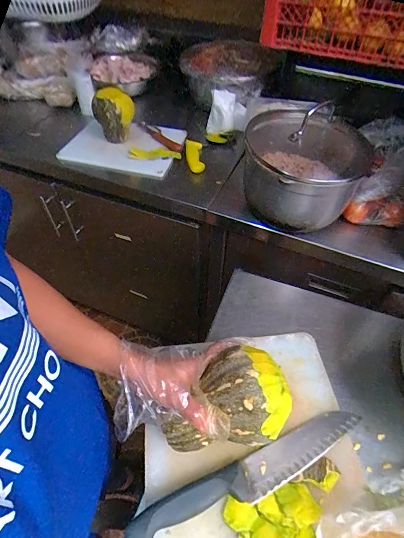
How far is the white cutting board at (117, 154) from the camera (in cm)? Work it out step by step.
Endpoints: (62, 147), (172, 163)
Real size ≈ 27.5 cm
Apparent size = sqrt((172 - 62)^2 + (163 - 147)^2) = 111 px
Focal length ≈ 330 px
Distance = focal length * real size / apparent size = 330 * 27.5 / 111 = 81.8 cm
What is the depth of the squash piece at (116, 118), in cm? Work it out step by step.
Endpoints: (113, 86), (113, 143)
Real size ≈ 13.7 cm
Apparent size = 143 - 86 = 57 px
Distance = focal length * real size / apparent size = 330 * 13.7 / 57 = 79.3 cm
